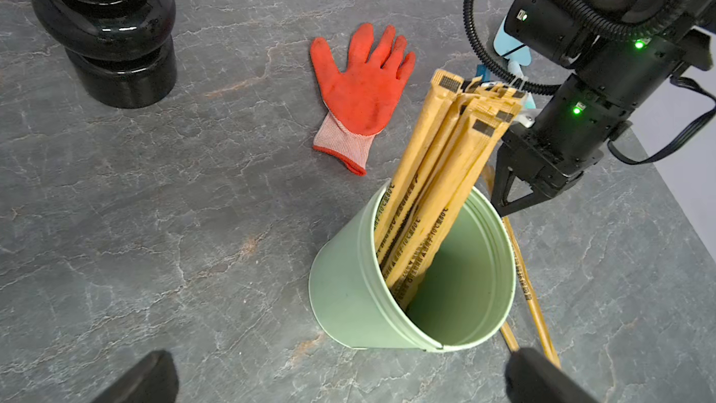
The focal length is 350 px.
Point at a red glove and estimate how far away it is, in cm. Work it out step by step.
Location: (359, 94)
Edge pixels: (316, 73), (394, 109)
Size in the image = √((394 − 316)² + (109 − 73)²) = 86 px
True size ≈ 10.7 cm
Distance = focal length × true size ÷ size in the image = 350 × 10.7 ÷ 86 = 43.5 cm
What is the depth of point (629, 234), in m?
0.500
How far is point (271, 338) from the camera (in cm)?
30.6
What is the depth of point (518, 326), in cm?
38.4
